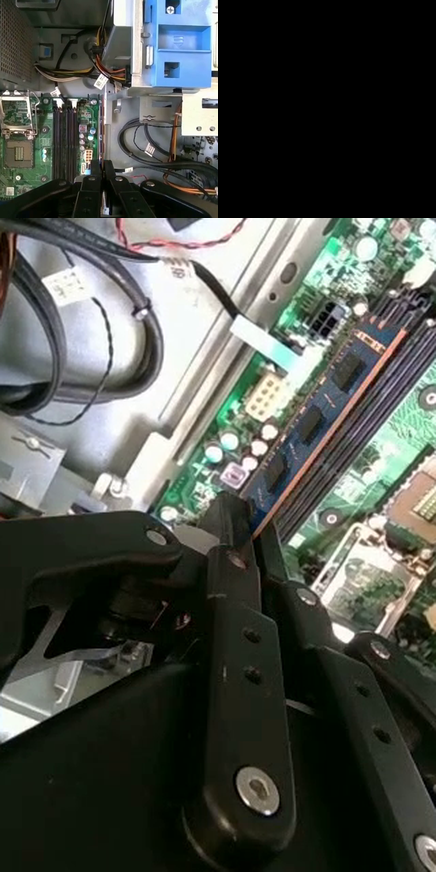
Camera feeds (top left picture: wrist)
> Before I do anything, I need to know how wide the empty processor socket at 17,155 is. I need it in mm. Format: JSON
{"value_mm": 41}
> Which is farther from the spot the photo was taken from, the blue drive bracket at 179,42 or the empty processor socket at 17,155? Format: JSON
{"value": "empty processor socket"}
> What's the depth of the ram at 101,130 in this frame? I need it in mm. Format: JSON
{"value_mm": 267}
